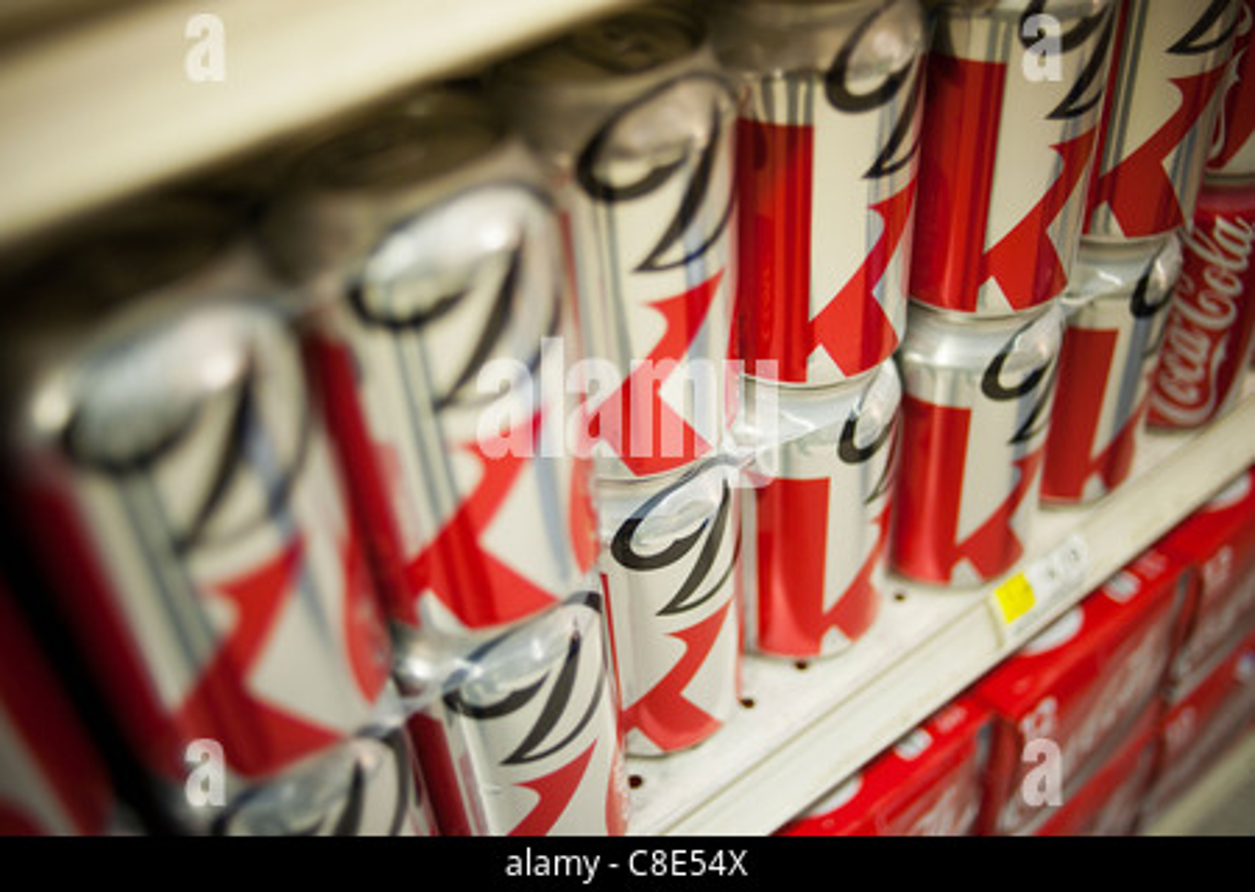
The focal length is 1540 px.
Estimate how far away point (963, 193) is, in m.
0.465
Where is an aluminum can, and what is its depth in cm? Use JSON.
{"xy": [444, 355], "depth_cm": 33.5}
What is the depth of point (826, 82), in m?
0.397
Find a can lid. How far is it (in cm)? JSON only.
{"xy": [386, 179], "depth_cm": 33.1}
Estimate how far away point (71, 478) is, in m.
0.300
